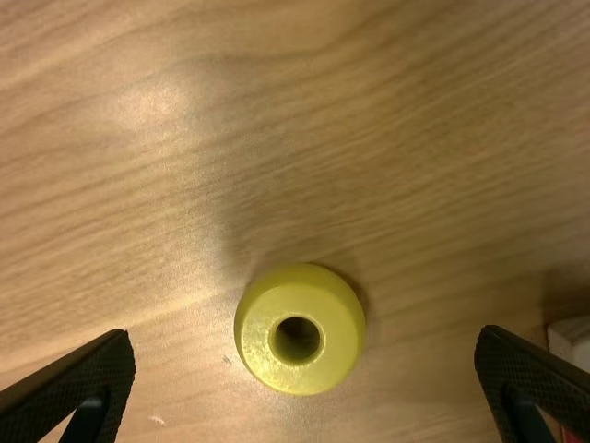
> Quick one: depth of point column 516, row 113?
131 millimetres.
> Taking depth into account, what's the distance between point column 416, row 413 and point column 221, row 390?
83 millimetres.
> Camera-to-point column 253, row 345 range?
128 millimetres.
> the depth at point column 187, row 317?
150 millimetres.
